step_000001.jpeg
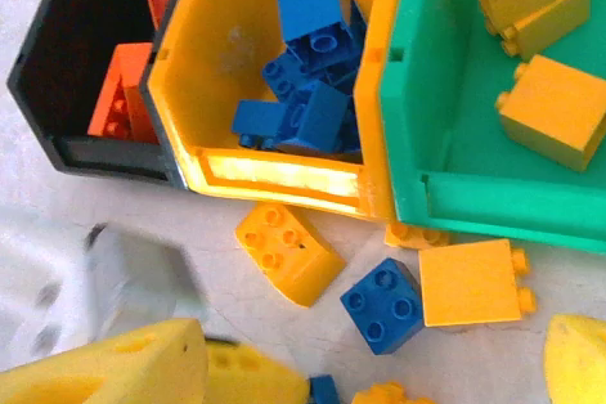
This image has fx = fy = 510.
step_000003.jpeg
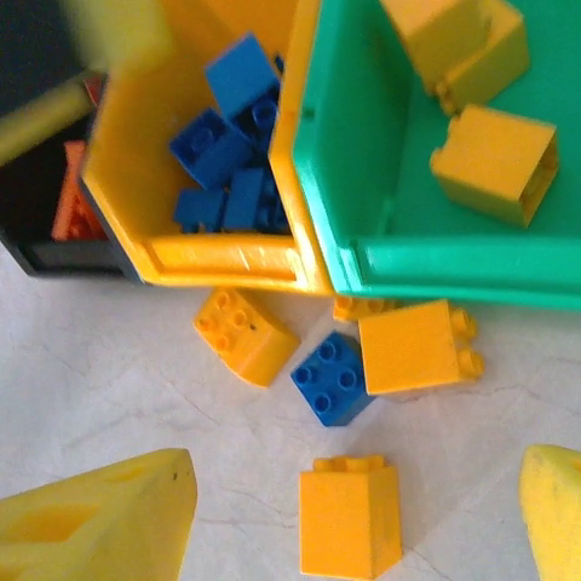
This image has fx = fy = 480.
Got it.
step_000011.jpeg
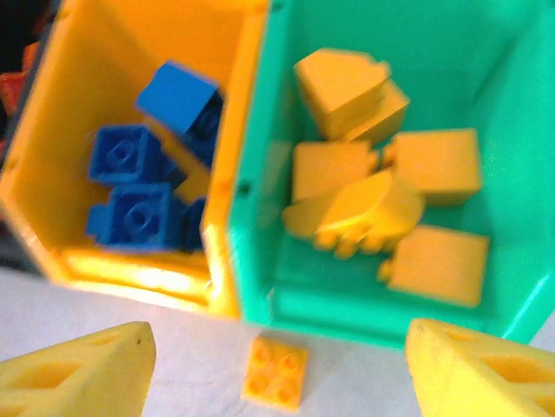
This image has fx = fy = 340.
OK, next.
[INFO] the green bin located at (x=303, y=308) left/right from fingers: 12 millimeters right
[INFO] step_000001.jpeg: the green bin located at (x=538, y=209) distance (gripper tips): 123 millimeters
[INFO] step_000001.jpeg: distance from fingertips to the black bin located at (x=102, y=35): 322 millimeters
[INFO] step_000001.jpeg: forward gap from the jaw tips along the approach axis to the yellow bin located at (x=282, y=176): 144 millimeters
